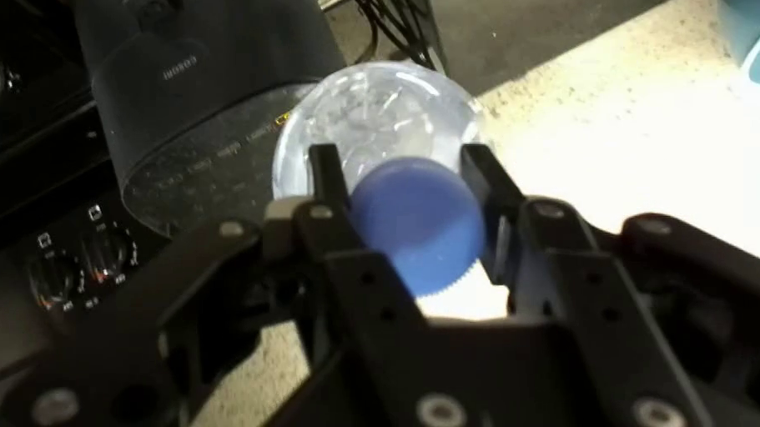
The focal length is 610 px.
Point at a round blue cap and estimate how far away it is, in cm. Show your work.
Position in the image: (417, 213)
Edges: (375, 169), (468, 270)
Size in pixels = √((468 - 375)² + (270 - 169)²) = 137 px
Physical size ≈ 3.1 cm
Distance = focal length · physical size / size in pixels = 610 · 3.1 / 137 = 13.8 cm
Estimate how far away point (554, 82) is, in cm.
73.0
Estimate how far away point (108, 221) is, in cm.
70.3
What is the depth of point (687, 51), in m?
0.693
